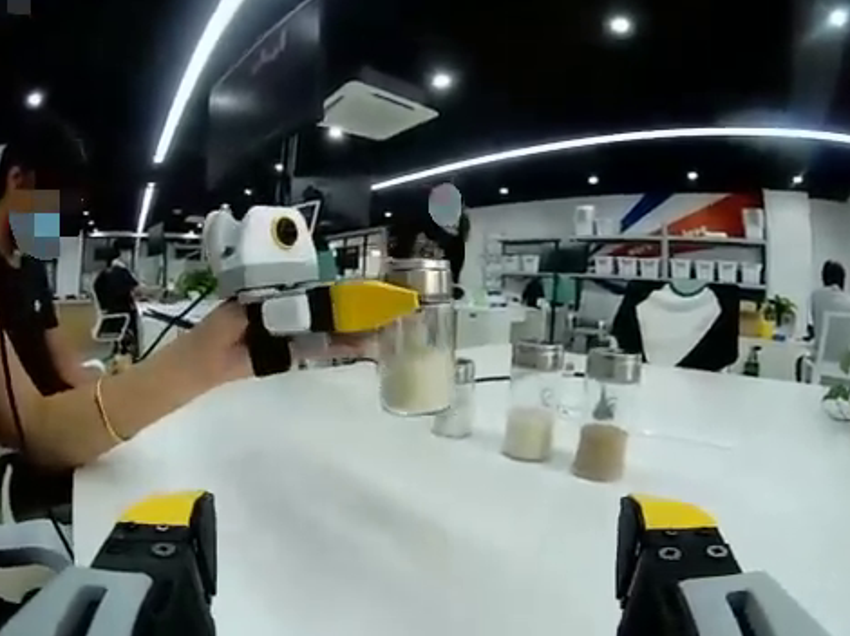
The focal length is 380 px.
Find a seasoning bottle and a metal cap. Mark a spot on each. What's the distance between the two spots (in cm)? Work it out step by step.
Seasoning bottle: at (536, 365), depth ≈ 35.6 cm
Metal cap: at (424, 275), depth ≈ 20.8 cm
Gap across the image ≈ 12.9 cm
Depth gap = 35.6 - 20.8 = 14.8 cm
Total distance = sqrt(gap across the image^2 + depth gap^2) = sqrt(12.9^2 + 14.8^2) = 19.6 cm
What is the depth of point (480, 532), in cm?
24.8
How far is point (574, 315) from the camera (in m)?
4.633
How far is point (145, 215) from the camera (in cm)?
430.0
